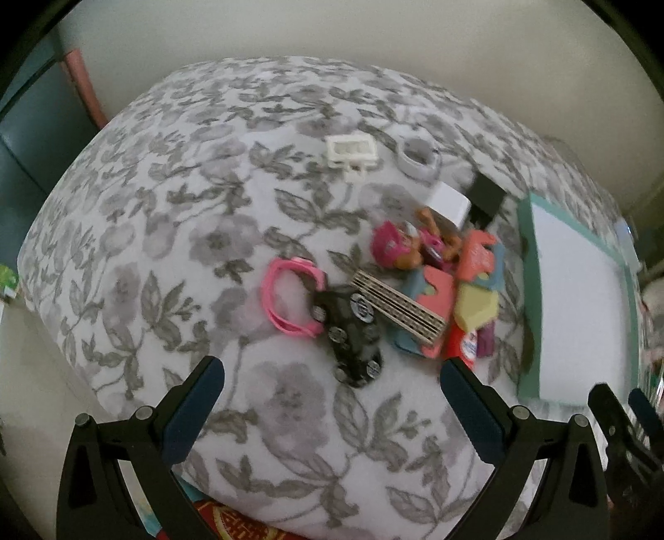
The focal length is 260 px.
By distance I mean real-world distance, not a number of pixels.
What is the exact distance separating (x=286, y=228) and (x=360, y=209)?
2.81 inches

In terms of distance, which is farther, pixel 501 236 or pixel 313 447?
pixel 501 236

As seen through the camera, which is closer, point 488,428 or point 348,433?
point 488,428

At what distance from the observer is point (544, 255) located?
0.223m

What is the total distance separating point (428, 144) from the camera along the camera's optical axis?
24.2 cm

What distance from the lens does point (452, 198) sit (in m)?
0.214

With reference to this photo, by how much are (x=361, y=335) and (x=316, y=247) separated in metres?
0.093

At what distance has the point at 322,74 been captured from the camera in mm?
355

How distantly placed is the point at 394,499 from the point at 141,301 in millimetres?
282

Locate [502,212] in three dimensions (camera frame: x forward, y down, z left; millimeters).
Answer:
(245, -86, -204)

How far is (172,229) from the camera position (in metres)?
0.225

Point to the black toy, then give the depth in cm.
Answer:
[351,332], 16.1 cm

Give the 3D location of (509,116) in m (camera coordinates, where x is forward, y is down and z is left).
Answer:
(0.348, -0.354, -0.375)

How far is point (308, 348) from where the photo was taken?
18.9 cm

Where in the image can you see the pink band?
[291,295]

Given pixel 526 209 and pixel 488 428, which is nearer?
pixel 488 428

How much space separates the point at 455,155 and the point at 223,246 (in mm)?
300

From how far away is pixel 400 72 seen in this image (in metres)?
0.374

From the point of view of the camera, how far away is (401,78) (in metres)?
0.361
